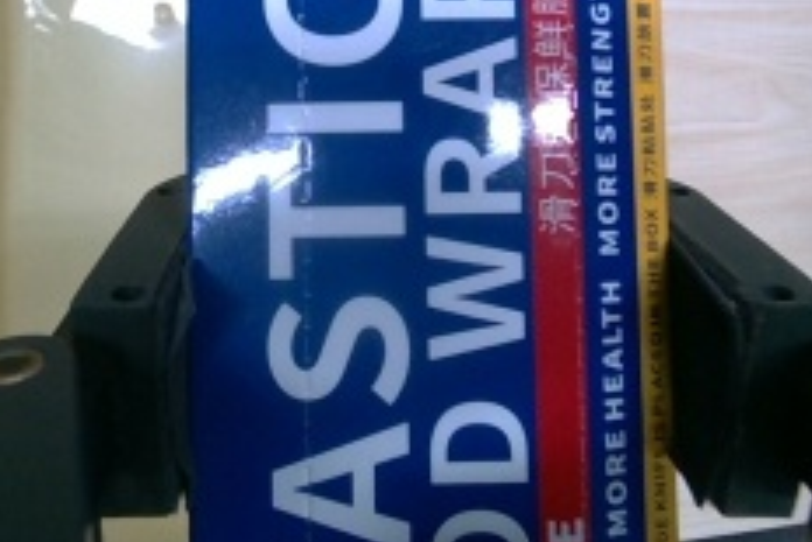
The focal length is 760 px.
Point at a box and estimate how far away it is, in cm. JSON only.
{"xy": [421, 215], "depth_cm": 8.1}
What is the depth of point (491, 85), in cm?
8.2
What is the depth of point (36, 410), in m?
0.061
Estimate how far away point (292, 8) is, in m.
0.082
